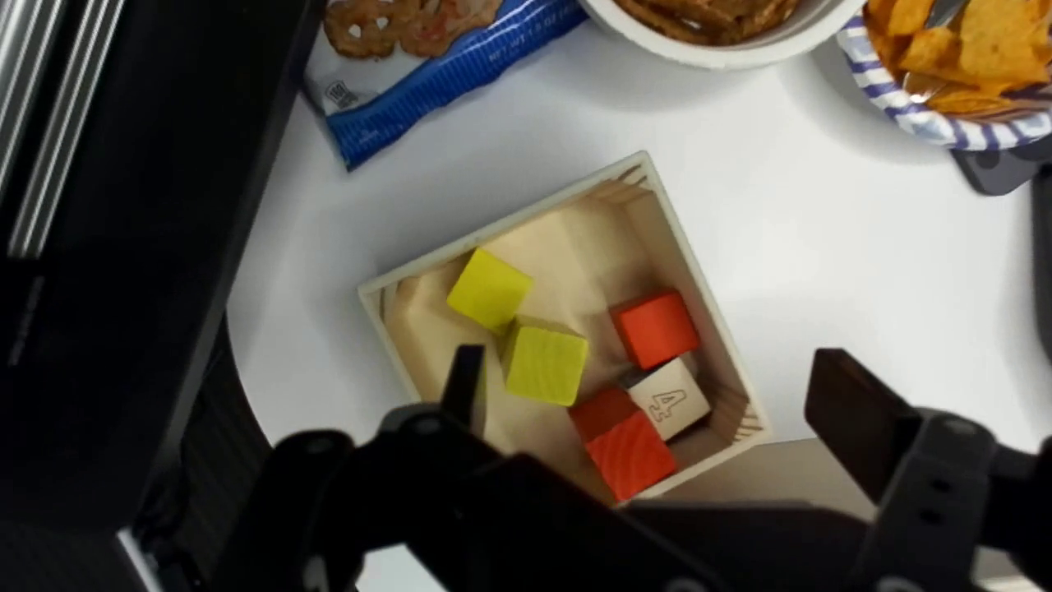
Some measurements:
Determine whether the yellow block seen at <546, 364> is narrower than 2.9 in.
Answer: yes
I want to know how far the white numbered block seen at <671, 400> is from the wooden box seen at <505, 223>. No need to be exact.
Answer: 4 in
